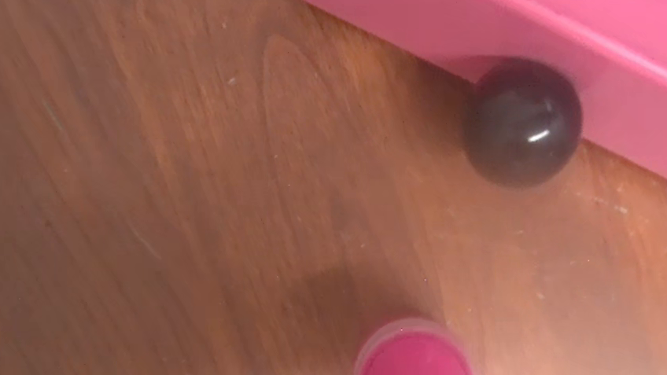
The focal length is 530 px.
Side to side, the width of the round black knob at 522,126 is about 0.03 meters.
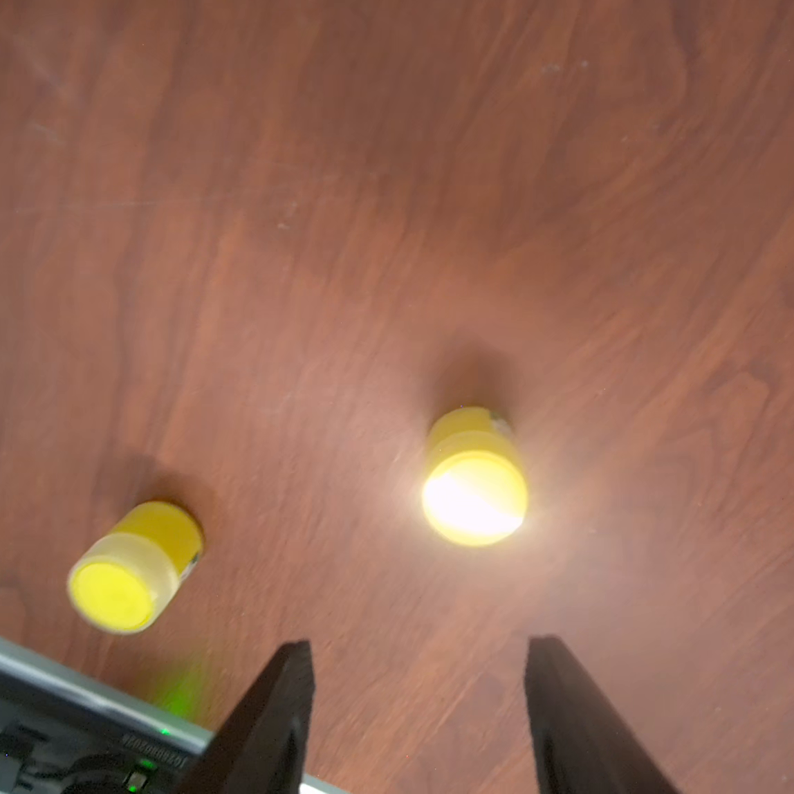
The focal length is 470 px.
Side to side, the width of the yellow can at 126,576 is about 0.03 meters.
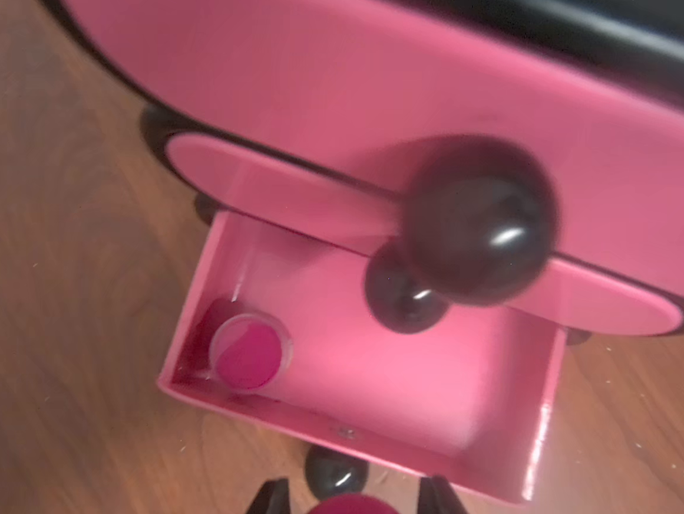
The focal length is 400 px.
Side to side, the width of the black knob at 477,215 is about 0.03 meters.
